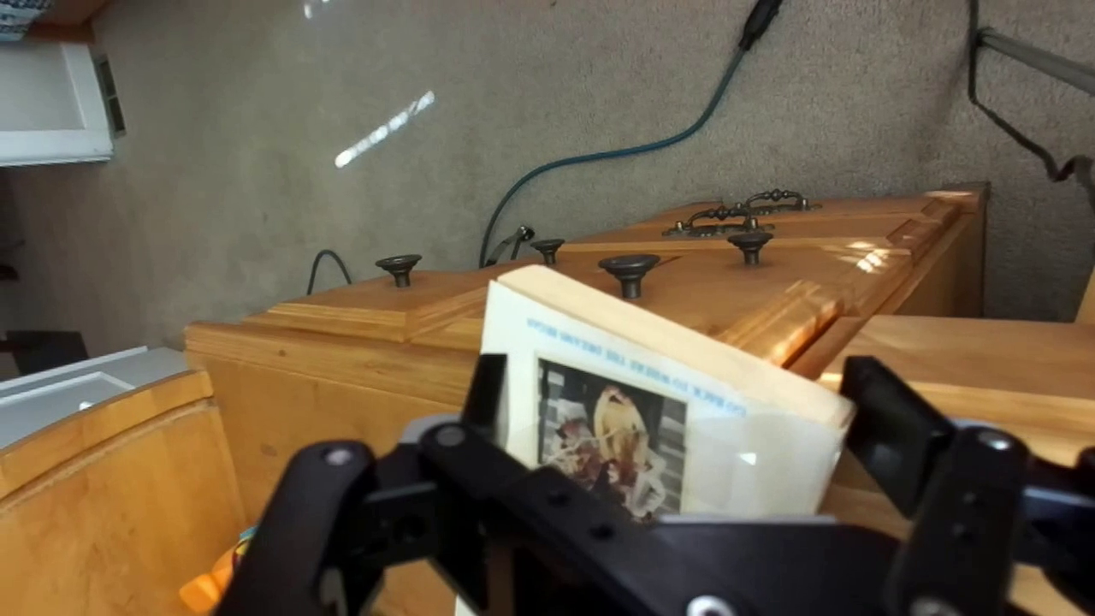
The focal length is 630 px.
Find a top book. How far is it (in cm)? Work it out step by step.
Position in the image: (682, 426)
Edge pixels: (481, 346), (823, 492)
Size in the image = √((823 - 481)² + (492 - 346)²) = 372 px
True size ≈ 10.1 cm
Depth = focal length × true size / size in the image = 630 × 10.1 / 372 = 17.1 cm
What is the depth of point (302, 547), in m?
0.09
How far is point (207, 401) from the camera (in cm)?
40.6
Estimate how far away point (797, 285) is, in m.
0.31
